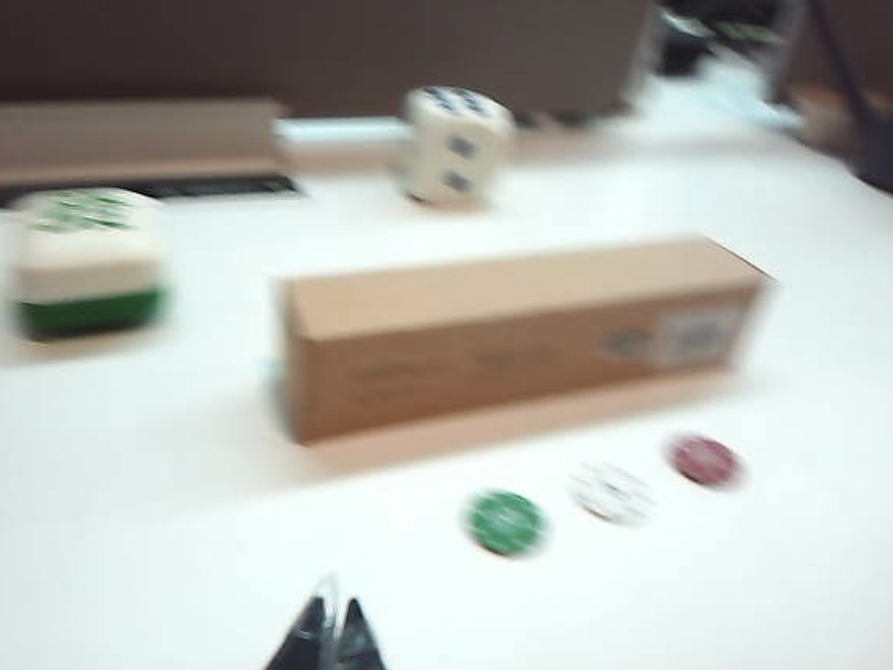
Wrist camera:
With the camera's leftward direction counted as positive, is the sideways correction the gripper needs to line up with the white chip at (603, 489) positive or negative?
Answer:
negative
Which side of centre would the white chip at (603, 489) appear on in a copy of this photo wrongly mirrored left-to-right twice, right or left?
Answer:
right
